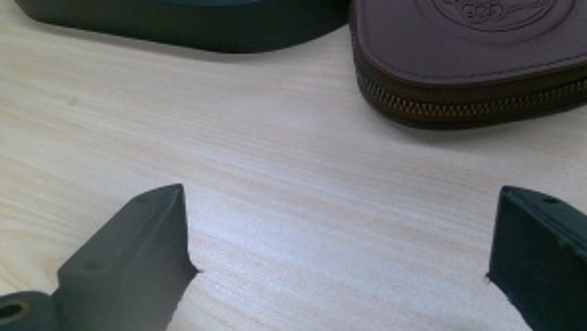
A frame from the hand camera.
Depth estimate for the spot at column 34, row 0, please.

Somewhere near 28.0cm.

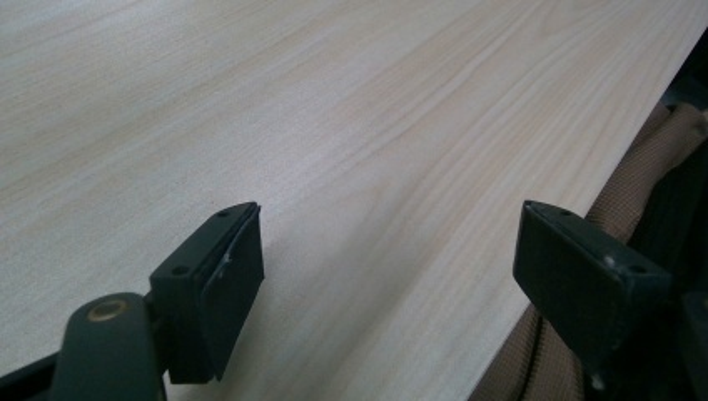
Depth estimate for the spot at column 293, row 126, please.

Somewhere near 14.1cm.

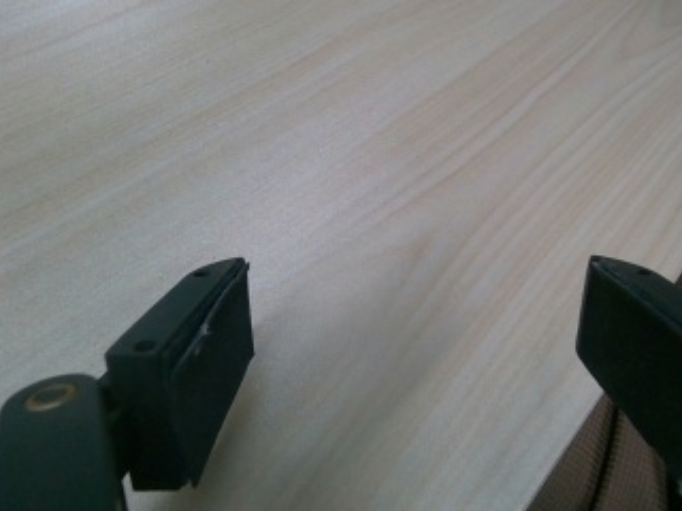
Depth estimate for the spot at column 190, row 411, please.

Somewhere near 7.0cm.

